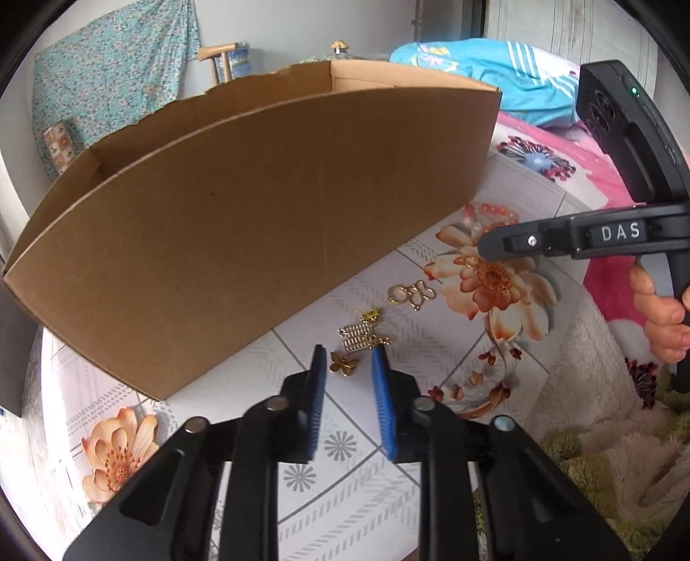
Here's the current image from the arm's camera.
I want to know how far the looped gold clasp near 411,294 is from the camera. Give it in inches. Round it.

6 in

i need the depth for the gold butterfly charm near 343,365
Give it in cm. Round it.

13 cm

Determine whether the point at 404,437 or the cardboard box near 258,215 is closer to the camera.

The point at 404,437

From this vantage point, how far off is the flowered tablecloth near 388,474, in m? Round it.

0.10 m

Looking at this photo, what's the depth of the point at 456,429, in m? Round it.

0.06 m

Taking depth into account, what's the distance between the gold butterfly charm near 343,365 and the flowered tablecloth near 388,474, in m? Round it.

0.06 m

